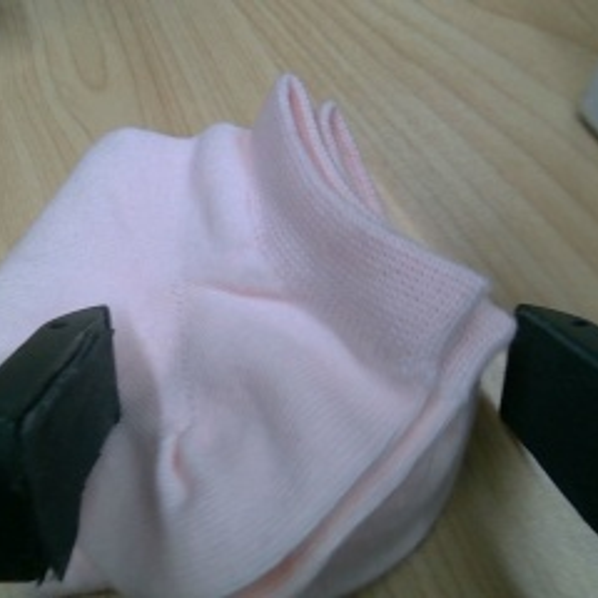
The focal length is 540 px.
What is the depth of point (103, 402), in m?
0.083
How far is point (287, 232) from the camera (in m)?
0.099
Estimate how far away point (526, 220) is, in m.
0.125
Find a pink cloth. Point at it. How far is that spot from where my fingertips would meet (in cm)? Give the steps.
Where the fingertips would meet: pixel (306, 330), depth ≈ 11.2 cm
Pink cloth: pixel (310, 337), depth ≈ 9.1 cm
Ahead = object depth − fingertip depth = 9.1 − 11.2 = -2.1 cm
Right of the fingertips ≈ -0.1 cm
Down from the fingertips ≈ 0.0 cm
Total distance = √(ahead² + right² + down²) = √((-2.1)² + (-0.1)² + 0.0²) = 2.1 cm
